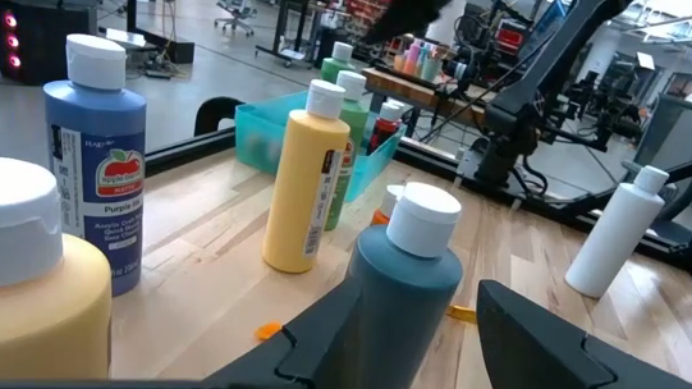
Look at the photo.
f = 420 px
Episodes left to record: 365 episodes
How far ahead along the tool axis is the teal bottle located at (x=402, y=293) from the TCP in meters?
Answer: around 0.050 m
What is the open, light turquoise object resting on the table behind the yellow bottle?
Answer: It is a plastic bin.
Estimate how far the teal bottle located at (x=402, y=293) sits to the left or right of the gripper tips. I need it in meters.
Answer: left 0.004 m
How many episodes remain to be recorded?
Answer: 365 episodes
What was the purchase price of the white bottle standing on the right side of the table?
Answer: The photo cannot show that.
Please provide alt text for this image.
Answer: Capped bottles of various colours stand on a wooden table in a workshop, with black gripper fingers in the foreground.
